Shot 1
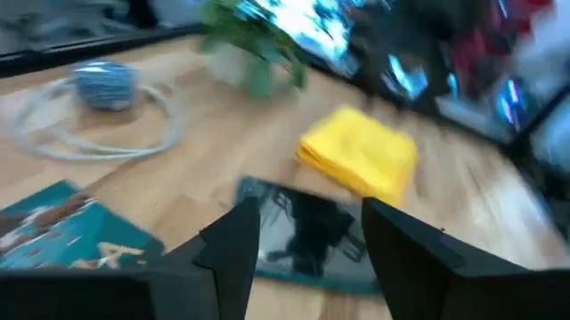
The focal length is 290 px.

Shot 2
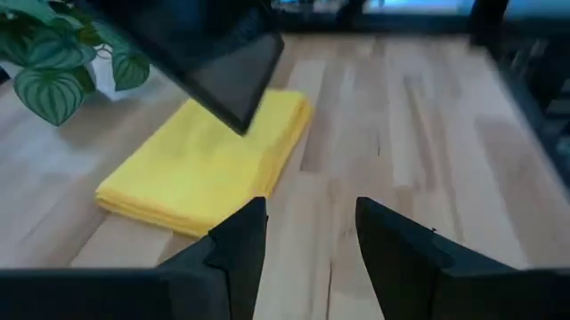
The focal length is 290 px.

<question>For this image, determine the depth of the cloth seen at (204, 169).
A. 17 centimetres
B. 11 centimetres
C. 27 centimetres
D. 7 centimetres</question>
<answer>C</answer>
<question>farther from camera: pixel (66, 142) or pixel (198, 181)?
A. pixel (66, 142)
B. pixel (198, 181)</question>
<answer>A</answer>
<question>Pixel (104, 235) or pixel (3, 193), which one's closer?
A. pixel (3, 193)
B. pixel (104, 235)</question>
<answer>B</answer>
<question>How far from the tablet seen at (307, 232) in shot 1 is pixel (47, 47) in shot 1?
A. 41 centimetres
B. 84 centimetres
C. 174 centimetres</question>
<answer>A</answer>
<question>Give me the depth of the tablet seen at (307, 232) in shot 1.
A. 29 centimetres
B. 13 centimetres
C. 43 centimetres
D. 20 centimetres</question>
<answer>A</answer>
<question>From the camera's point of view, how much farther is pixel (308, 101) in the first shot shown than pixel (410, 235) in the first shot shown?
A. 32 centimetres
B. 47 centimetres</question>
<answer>B</answer>
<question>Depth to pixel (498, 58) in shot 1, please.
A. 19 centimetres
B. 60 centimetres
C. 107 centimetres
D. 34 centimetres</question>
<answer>B</answer>
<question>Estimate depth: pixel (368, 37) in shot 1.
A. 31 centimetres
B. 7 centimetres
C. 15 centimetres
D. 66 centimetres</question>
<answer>D</answer>
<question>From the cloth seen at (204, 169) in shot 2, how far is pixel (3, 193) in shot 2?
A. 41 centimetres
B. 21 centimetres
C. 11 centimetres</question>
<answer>B</answer>
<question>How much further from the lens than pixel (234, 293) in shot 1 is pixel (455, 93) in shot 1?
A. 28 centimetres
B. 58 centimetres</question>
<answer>B</answer>
